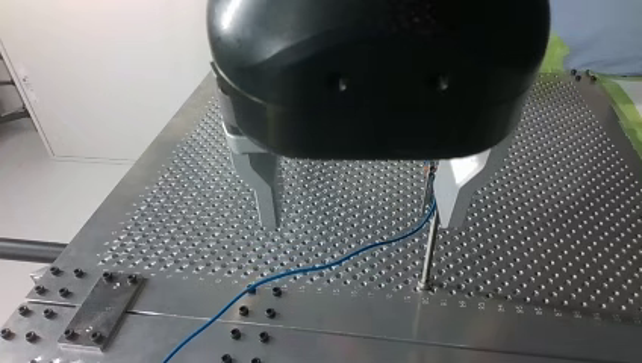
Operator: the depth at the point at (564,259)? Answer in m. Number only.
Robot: 0.56
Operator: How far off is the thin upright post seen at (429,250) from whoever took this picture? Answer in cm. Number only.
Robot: 50
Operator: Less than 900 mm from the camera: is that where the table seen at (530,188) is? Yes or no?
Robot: yes
